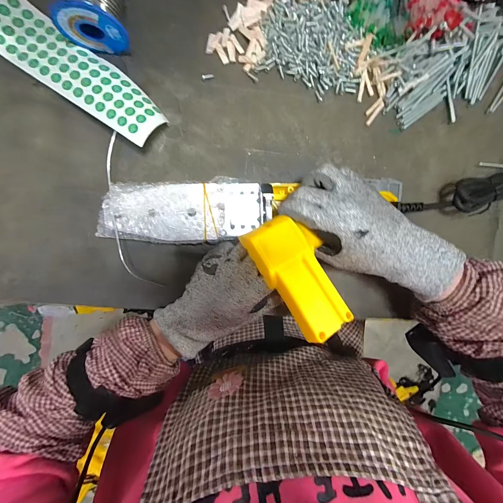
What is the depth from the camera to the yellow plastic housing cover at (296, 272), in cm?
23.6
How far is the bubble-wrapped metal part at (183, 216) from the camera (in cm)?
27.1
